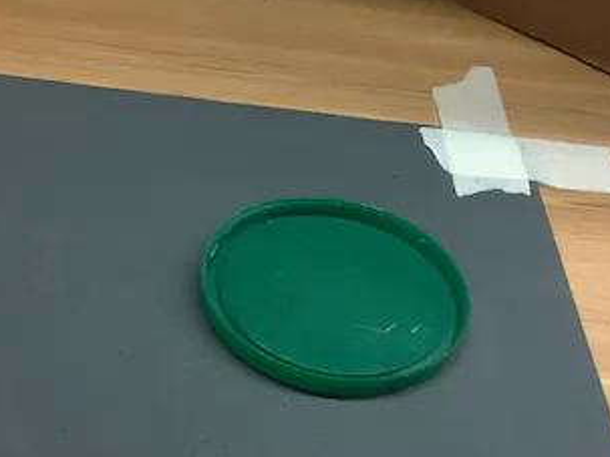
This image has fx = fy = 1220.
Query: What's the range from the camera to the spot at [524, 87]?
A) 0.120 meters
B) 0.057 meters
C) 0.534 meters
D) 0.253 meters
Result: C
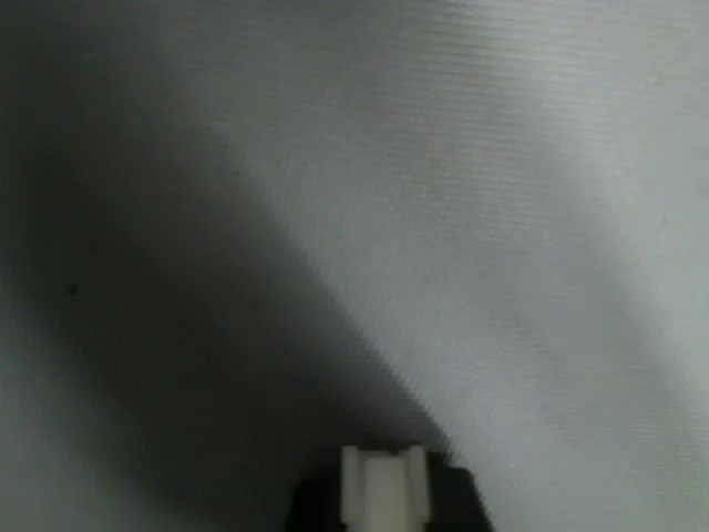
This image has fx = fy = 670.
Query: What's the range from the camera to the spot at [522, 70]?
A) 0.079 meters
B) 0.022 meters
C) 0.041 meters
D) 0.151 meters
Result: A
